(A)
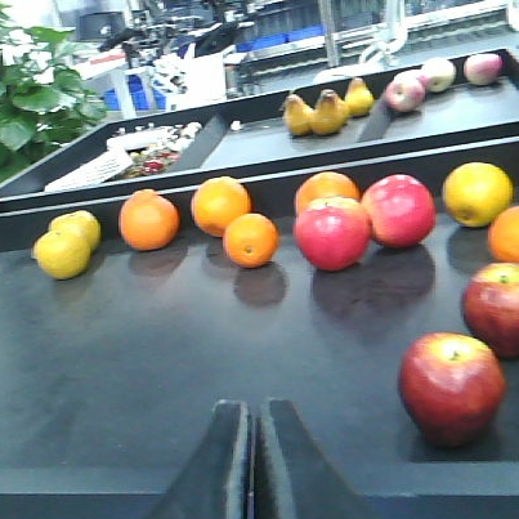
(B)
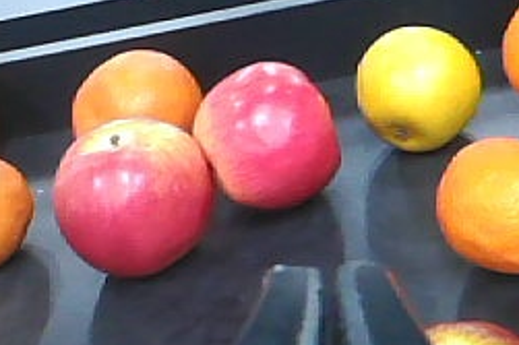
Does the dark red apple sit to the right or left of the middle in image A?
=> right
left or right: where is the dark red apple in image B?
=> left
